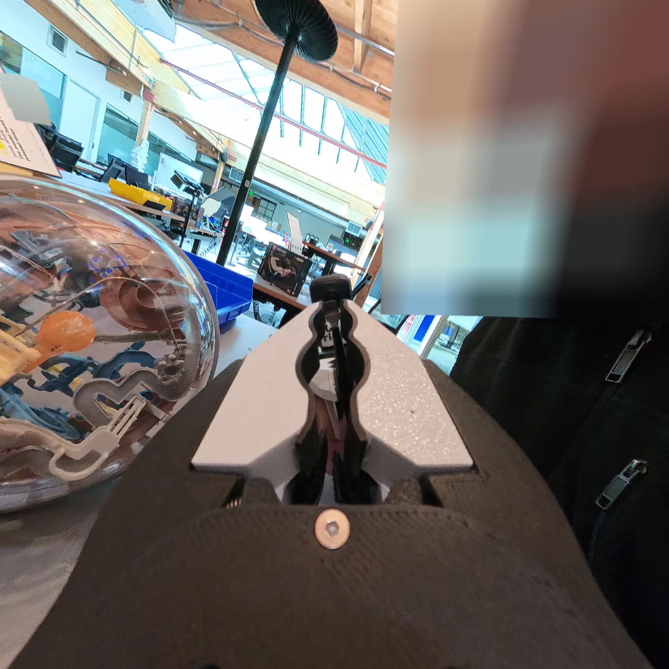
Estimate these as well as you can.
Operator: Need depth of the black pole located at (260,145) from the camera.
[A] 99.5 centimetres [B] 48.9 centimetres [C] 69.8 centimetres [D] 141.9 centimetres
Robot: [D] 141.9 centimetres
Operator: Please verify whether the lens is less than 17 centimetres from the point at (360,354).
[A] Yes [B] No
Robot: [A] Yes
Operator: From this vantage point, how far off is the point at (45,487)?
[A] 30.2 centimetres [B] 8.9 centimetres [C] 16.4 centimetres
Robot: [C] 16.4 centimetres
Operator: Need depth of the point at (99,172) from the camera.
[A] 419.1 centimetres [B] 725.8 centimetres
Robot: [A] 419.1 centimetres
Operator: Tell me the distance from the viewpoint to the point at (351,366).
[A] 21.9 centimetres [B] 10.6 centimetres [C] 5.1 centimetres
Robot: [B] 10.6 centimetres
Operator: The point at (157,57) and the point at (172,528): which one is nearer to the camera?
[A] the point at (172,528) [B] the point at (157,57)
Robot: [A] the point at (172,528)
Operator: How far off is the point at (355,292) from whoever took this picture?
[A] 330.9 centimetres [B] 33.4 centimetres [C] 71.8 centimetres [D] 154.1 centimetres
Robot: [A] 330.9 centimetres
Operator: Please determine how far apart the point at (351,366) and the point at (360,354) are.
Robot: 0.9 centimetres
